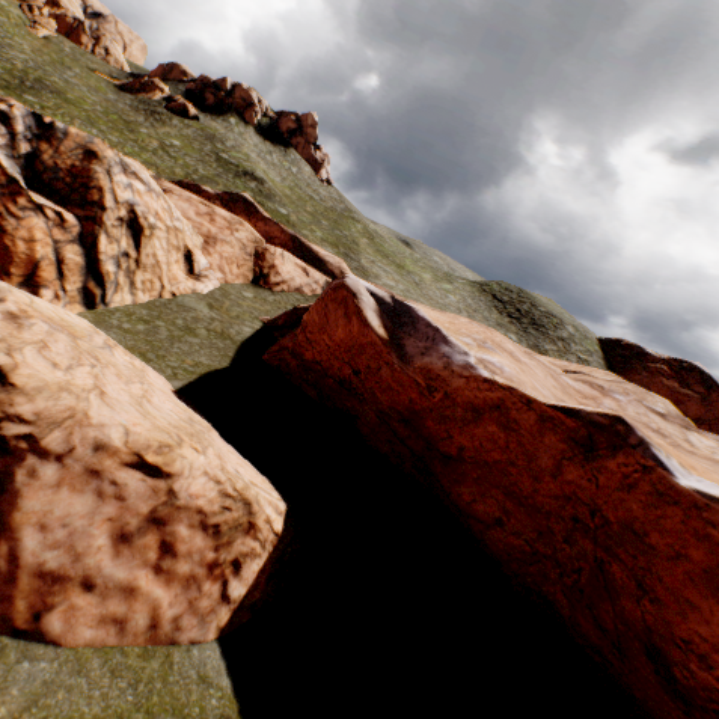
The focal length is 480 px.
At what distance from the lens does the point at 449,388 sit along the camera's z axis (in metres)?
15.8

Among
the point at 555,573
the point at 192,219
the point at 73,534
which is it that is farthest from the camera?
the point at 192,219

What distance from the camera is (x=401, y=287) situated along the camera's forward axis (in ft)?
146

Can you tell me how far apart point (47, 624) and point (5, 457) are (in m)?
3.23

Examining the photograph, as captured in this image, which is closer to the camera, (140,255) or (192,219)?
(140,255)

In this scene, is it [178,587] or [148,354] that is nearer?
[178,587]

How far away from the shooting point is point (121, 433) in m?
10.8

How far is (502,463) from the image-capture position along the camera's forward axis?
15.4 meters

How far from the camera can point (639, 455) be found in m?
12.5

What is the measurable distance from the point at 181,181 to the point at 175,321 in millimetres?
23293

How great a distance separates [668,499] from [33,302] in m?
17.0

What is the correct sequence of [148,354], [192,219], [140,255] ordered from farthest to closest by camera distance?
[192,219], [140,255], [148,354]

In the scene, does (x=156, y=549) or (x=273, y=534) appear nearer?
(x=156, y=549)

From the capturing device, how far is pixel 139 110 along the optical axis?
52.8 m

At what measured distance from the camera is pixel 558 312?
63.5m

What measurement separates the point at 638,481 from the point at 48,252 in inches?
805

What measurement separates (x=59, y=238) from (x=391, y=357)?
13643 mm

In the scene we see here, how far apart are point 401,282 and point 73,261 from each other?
32.7 m

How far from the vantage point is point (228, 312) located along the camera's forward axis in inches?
974

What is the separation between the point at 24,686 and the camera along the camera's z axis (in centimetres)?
826

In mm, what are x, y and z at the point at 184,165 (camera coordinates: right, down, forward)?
(-17398, -19406, 45441)

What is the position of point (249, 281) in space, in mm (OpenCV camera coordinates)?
(-7064, -5092, 30036)

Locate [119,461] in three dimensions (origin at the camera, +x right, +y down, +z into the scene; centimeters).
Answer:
(-530, 222, 1052)
